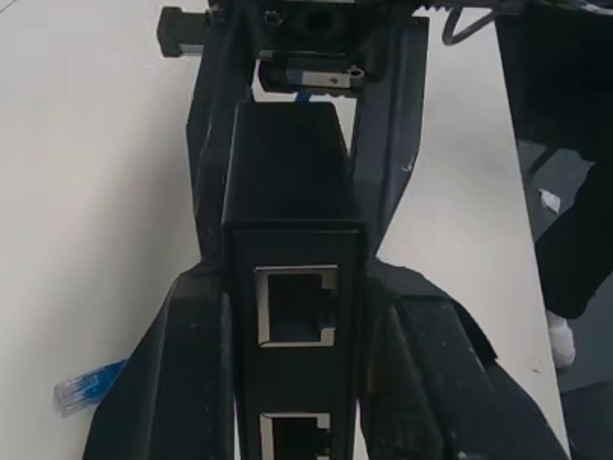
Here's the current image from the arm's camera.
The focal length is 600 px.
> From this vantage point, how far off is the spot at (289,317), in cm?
Approx. 8.8 centimeters
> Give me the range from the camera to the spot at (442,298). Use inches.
Approx. 3.0 inches
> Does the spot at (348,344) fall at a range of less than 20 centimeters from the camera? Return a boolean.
True
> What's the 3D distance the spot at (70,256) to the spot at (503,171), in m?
Approx. 0.266 meters
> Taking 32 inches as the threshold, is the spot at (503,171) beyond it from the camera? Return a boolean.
False
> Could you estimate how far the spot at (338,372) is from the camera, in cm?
Approx. 9.0 centimeters
